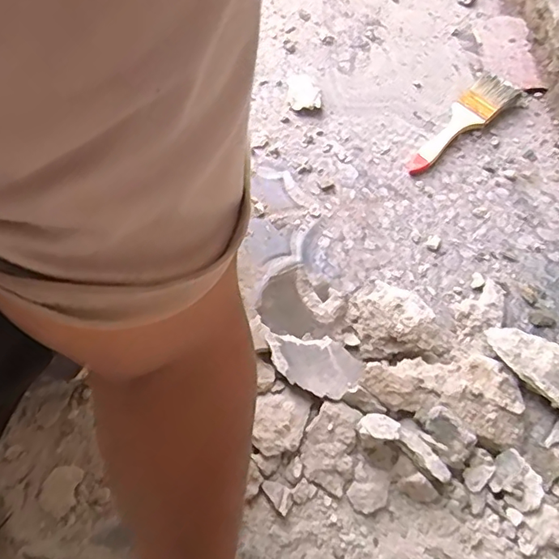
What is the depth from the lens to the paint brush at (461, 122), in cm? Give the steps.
Opposite edges: (407, 171), (511, 84)
Physical size parallel to the image plane ~ 15.5 cm
Apparent size = sqrt((511 - 407)**2 + (171 - 84)**2) = 136 px
Focal length ~ 520 px
Depth = focal length * physical size / apparent size = 520 * 15.5 / 136 = 59.3 cm
